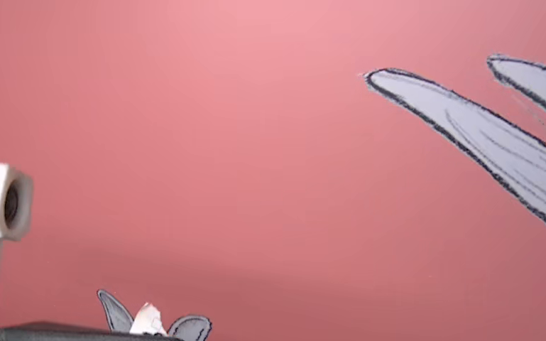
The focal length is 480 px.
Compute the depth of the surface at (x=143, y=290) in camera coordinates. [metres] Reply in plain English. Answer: The surface at (x=143, y=290) sits about 0.598 meters away.
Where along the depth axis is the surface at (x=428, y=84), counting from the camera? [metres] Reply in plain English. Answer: Depth: 0.500 meters.
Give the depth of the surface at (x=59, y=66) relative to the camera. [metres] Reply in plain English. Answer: 0.569 meters from the camera.
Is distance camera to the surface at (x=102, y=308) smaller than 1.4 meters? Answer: Yes
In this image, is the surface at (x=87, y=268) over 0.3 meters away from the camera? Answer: Yes
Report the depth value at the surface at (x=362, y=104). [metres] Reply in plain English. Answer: The surface at (x=362, y=104) sits about 0.514 meters away.
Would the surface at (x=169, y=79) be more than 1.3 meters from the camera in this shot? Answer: No
